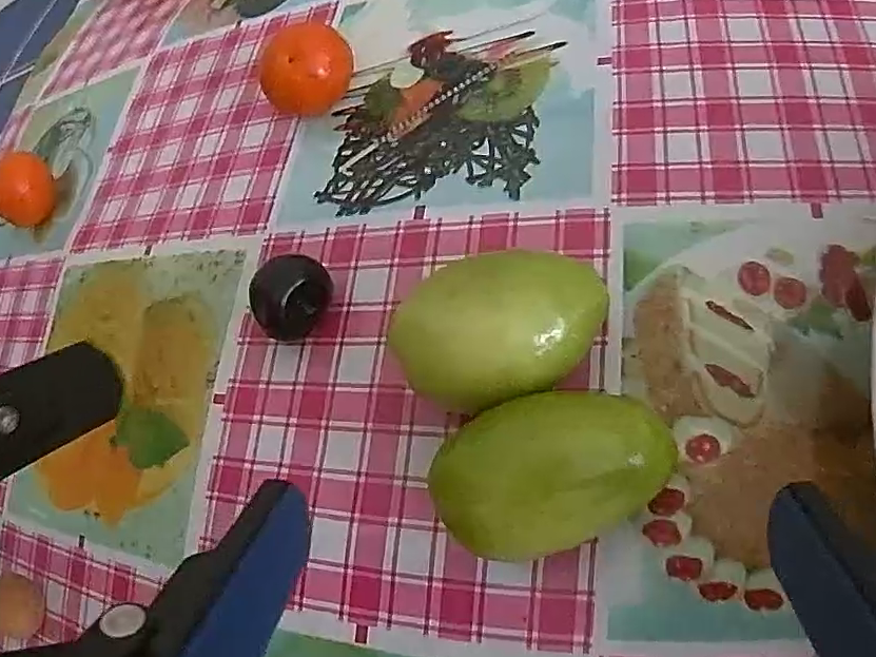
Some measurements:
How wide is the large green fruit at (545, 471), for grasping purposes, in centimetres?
Probably around 3.4 cm.
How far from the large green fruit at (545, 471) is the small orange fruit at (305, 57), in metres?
Estimated: 0.175 m.
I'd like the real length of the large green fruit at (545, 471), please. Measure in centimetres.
Approximately 5.4 cm.
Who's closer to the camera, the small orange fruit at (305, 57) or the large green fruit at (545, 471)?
The large green fruit is closer.
